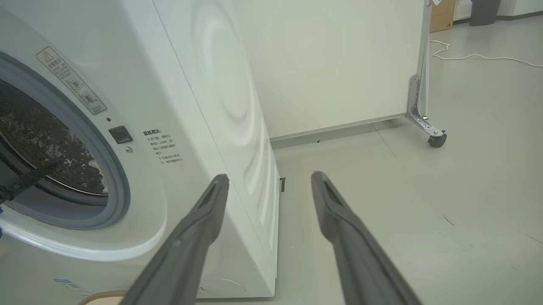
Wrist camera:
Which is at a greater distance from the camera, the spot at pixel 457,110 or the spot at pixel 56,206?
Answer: It would be the spot at pixel 457,110.
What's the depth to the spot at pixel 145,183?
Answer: Looks like 306 mm.
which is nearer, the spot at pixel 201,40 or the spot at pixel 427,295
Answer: It's the spot at pixel 201,40.
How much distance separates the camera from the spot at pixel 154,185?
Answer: It's roughly 300 mm from the lens.
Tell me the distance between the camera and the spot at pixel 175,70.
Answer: Maybe 224 mm.
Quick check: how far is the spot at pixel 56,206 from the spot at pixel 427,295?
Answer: My estimate is 755 mm.
